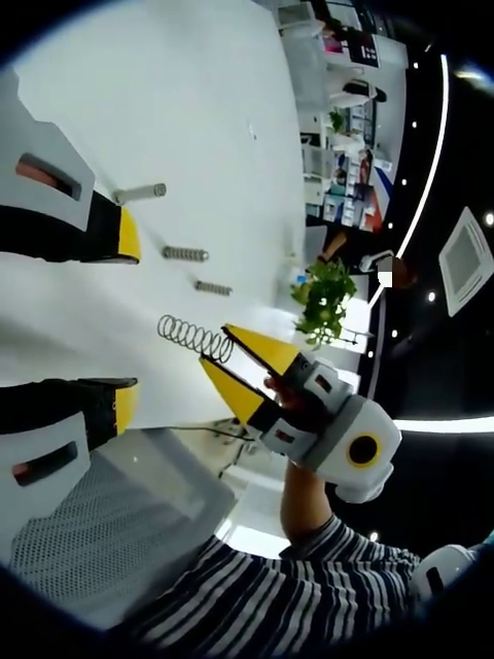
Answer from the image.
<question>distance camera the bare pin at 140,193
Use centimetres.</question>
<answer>Approximately 14.0 cm.</answer>
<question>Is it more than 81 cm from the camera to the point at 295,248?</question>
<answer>Yep.</answer>
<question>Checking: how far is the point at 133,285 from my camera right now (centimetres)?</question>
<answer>Approximately 20.9 cm.</answer>
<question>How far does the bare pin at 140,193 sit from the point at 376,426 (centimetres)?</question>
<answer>Approximately 26.2 cm.</answer>
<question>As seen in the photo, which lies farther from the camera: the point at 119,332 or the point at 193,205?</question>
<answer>The point at 193,205.</answer>
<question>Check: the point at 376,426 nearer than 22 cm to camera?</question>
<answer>Yep.</answer>
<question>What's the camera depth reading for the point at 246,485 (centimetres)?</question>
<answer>Approximately 370.6 cm.</answer>
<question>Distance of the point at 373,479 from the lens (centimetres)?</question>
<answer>Approximately 11.1 cm.</answer>
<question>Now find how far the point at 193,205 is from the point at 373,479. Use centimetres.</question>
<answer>Approximately 35.8 cm.</answer>
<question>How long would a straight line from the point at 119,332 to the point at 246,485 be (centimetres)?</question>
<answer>Approximately 485.3 cm.</answer>
